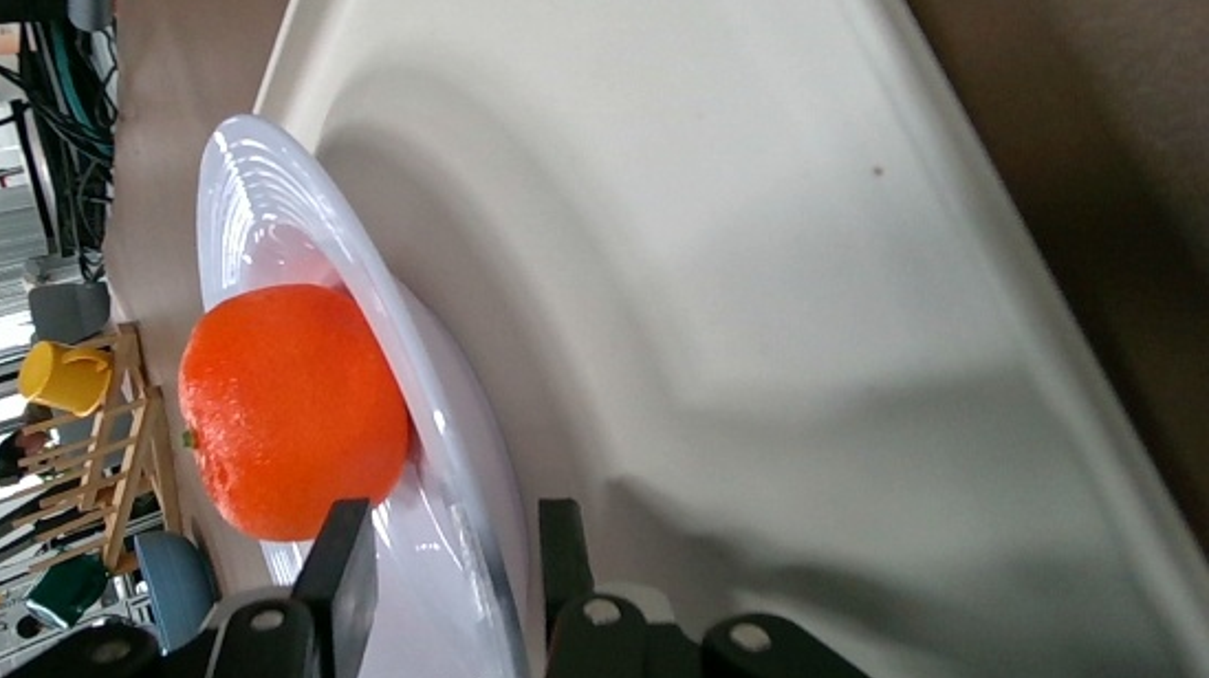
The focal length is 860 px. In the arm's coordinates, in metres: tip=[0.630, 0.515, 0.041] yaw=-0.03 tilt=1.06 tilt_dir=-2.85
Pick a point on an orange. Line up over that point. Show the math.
Orange: pixel (291, 399)
Going straight down, the gripper lands at: (599, 480)
Error right in the picture ≈ -0.077 m
Error up in the picture ≈ -0.008 m (as if seen from straight overhead; perspective puts the point's pixel above the landing spot)
Picture right, in the arm's axes = (cos(yaw), sin(yaw)) = (cos(-0.03), sin(-0.03)) = (1.000, -0.030)
Picture up, in the arm's axes = (-sin(yaw), cos(yaw)) = (0.030, 1.000)
Move = error right × picture right + error up × picture up = -0.077 × (1.000, -0.030) + (-0.008) × (0.030, 1.000) = (-0.077, -0.006) m
Target = tip + move = (0.630, 0.515) + (-0.077, -0.006) = (0.553, 0.509) m
Distance to move = √((-0.077)² + (-0.006)²) = 0.077 m
Lined up to begin with (within 0.02 m)? 0.077 ≥ 0.02, so no
